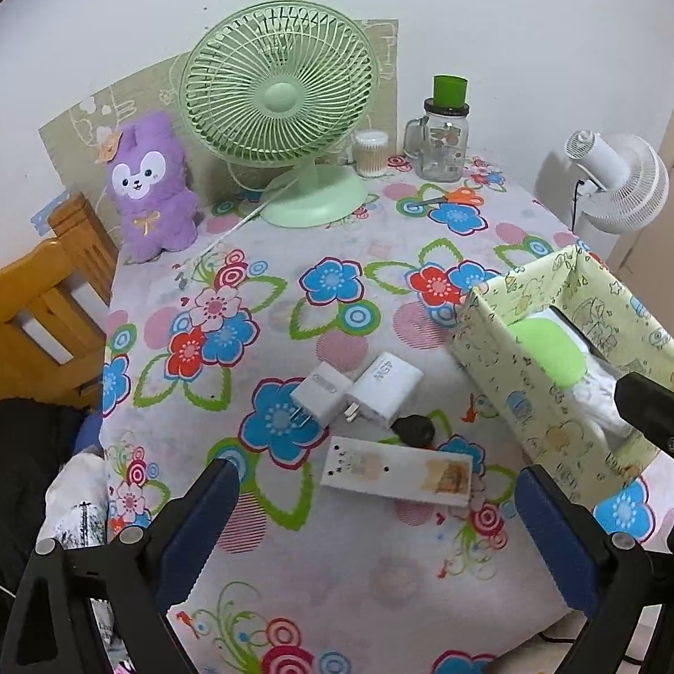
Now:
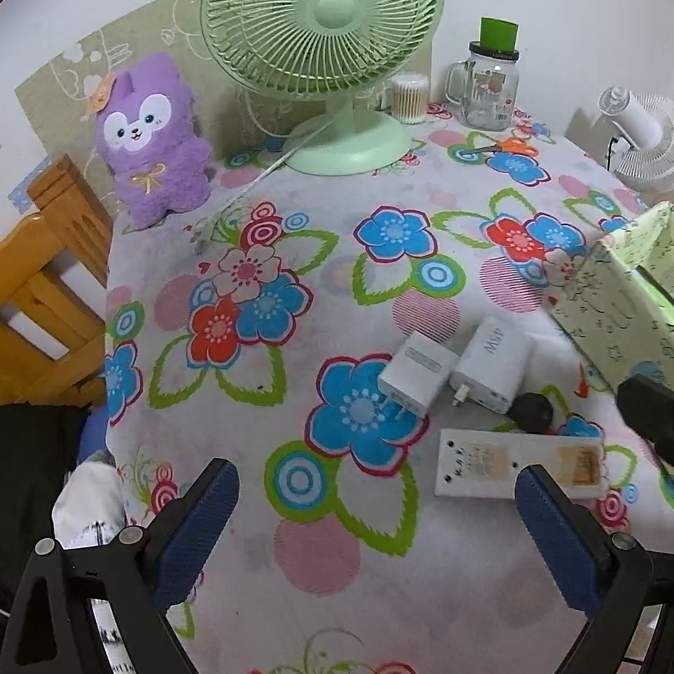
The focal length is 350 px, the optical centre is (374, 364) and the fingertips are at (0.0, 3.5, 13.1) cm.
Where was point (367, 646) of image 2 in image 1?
[263, 600]
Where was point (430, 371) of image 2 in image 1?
[328, 392]
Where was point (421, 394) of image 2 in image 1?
[319, 409]
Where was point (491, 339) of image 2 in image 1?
[381, 370]
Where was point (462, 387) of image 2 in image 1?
[352, 405]
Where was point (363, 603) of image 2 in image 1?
[264, 564]
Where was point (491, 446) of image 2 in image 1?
[368, 453]
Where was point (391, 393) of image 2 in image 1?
[301, 407]
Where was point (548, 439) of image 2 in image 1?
[422, 452]
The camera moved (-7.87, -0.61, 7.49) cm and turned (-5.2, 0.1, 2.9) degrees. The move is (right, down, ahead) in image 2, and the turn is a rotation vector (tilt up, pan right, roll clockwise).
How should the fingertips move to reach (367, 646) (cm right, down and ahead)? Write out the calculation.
Same point in image 1: (263, 600)
Lens distortion: too large to triangulate
Depth ≈ 17.6 cm
Right of the camera ≈ -0.5 cm
Down from the camera ≈ 18.7 cm
From the fingertips = (right, down, depth) - fingertips = (-0.5, 18.7, 17.6) - (0.0, 3.5, 13.1) = (-0.5, 15.2, 4.5) cm
Would closing now pinch that exact spot? no
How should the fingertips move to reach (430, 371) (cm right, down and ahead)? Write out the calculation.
Same point in image 1: (328, 392)
Lens distortion: small
Corrected for the turn = (328, 392) rotated by (5.2, -0.1, -2.9) degrees = (328, 362)
Parallax in x = 328 - 430 = -102 px
Pixels from centre = 328 - 374 = -46 px
Depth = (focal length * move right - pixels from centre * move ahead) / parallax = (350 * (-7.87) - (-46) * 7.49) / (-102) = (-2754.5 - (-344.54)) / (-102) = -2409.96 / (-102) = 23.6 cm
Right of the camera = (x - centre x) * depth / focal length = (430 - 374) * 23.6 / 350 = 3.8 cm
Down from the camera = (y - centre y) * depth / focal length = (371 - 364) * 23.6 / 350 = 0.5 cm
From the fingertips = (right, down, depth) - fingertips = (3.8, 0.5, 23.6) - (0.0, 3.5, 13.1) = (3.8, -3.0, 10.5) cm
Would closing now pinch that exact spot? no
